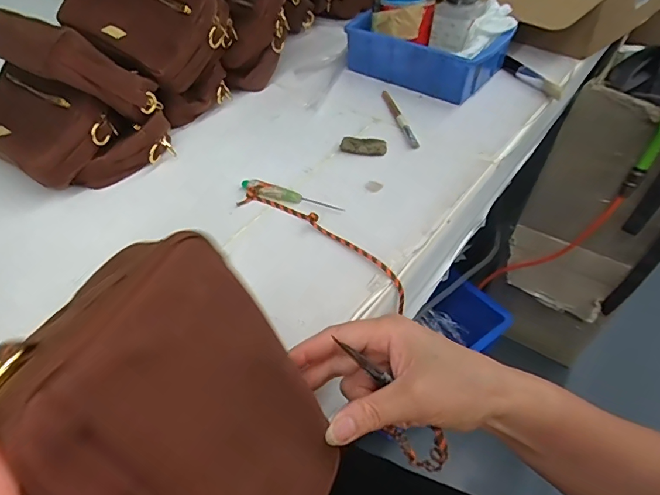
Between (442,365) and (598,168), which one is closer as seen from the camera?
(442,365)

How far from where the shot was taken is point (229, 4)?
603mm

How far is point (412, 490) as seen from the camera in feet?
1.703

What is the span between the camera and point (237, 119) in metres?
0.613

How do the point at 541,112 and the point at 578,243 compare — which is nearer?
the point at 541,112

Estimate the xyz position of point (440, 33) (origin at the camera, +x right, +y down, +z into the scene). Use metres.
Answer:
(0.149, -0.288, 0.635)

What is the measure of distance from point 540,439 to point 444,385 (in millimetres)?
81

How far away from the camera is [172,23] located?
52.1 centimetres

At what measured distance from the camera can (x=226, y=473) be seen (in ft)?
0.655

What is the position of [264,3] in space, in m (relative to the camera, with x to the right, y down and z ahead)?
(-0.084, -0.311, 0.586)

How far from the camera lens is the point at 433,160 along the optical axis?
1.755 ft

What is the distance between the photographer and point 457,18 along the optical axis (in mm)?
630

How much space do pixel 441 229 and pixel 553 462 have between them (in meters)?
0.220

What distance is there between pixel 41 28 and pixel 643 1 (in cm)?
84.7

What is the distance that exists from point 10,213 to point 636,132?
884 mm

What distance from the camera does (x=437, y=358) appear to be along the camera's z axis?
0.951 ft

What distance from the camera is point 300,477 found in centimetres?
25.6

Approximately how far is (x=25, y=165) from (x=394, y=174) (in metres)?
0.394

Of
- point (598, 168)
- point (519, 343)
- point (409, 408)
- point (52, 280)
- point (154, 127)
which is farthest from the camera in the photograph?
point (519, 343)

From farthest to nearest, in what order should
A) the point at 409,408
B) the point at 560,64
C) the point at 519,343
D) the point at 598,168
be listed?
the point at 519,343 > the point at 598,168 > the point at 560,64 > the point at 409,408

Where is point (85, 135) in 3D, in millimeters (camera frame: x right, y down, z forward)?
(-255, -117, 468)

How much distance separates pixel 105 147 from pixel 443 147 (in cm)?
38.0

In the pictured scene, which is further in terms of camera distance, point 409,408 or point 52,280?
point 52,280
